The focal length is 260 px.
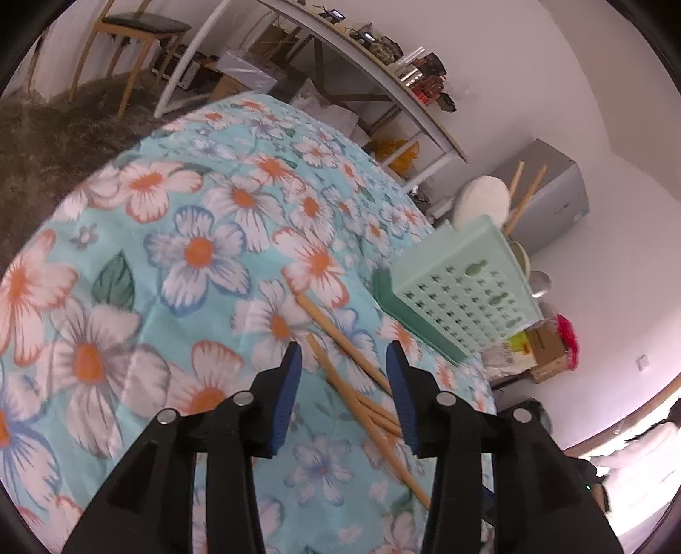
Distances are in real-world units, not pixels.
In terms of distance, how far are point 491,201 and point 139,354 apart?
0.276 m

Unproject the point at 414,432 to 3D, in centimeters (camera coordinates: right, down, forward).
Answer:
(2.3, 4.4, 6.9)

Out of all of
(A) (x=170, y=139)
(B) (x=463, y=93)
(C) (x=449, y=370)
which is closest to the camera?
(A) (x=170, y=139)

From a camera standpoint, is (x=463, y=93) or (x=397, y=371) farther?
(x=463, y=93)

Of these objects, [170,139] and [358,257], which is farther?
[358,257]

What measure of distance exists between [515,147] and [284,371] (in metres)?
2.709

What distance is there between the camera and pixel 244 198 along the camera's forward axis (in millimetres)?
167

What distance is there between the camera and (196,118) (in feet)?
0.685

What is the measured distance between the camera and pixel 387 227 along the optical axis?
377 millimetres

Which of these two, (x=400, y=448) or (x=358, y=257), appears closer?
(x=400, y=448)

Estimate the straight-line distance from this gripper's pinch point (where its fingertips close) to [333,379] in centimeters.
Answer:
4.0

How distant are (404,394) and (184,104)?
62.18 inches

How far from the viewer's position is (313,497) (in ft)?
0.358

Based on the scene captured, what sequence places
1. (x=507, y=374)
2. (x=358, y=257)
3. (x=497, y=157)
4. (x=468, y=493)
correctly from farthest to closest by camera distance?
(x=497, y=157), (x=507, y=374), (x=358, y=257), (x=468, y=493)

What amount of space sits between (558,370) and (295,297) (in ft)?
6.456

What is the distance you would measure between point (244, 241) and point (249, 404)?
0.121 m

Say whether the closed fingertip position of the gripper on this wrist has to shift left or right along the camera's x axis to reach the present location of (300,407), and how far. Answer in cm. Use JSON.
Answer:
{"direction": "left", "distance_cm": 2.2}

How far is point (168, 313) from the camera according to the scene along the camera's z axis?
10.8cm

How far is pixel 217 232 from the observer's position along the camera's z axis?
0.150m

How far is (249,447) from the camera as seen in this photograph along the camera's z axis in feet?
0.204

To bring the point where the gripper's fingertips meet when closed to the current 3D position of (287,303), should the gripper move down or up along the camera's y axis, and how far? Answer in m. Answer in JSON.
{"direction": "up", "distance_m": 0.024}

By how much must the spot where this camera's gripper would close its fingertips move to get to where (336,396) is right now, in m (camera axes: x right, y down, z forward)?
(-0.002, 0.035, 0.029)

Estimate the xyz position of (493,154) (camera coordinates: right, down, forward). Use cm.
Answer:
(139.8, -121.6, 187.6)

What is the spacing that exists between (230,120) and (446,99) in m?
1.973

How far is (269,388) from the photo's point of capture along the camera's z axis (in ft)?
0.273

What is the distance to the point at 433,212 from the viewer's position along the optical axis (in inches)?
86.69

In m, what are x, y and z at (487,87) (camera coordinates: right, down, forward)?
(1.222, -1.663, 1.441)
